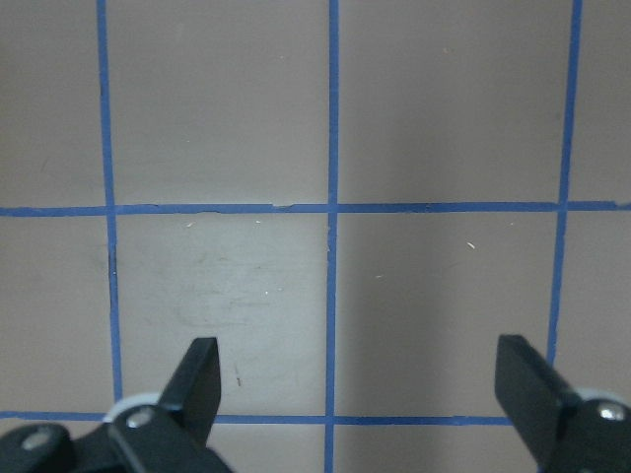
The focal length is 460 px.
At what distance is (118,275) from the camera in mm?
507

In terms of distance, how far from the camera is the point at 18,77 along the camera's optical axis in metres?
0.485

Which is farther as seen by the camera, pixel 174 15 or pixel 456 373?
pixel 456 373

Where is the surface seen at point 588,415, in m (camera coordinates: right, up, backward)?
(0.058, -0.039, -0.100)

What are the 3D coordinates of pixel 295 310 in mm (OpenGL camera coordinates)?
(-31, -83, -506)

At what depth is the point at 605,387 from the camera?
1.659 ft

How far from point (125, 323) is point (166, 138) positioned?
21.0 cm

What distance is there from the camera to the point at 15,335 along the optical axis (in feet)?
1.703

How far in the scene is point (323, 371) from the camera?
1.684ft

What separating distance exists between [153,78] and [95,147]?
97 millimetres

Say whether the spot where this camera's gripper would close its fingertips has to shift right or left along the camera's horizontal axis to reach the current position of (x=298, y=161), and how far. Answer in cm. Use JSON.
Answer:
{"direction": "left", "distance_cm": 3.8}

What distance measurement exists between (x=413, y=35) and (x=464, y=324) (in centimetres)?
30.8

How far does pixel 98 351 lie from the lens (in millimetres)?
518

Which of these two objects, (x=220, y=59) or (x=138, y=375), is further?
(x=138, y=375)

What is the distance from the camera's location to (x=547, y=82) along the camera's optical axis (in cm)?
46.9

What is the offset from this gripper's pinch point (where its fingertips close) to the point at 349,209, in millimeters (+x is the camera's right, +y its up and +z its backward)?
(16, 66, -332)

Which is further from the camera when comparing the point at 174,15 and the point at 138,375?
the point at 138,375

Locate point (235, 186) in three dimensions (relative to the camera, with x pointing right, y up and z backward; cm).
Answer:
(-9.4, 5.2, -49.2)

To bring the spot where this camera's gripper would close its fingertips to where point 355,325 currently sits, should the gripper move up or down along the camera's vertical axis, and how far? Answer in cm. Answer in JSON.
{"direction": "down", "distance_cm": 6.1}

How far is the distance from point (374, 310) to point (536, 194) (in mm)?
211

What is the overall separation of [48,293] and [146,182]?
169 mm

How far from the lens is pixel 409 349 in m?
0.507

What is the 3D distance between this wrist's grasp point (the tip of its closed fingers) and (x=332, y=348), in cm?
36.1

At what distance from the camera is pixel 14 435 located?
92 mm

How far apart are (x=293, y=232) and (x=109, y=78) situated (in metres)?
0.251
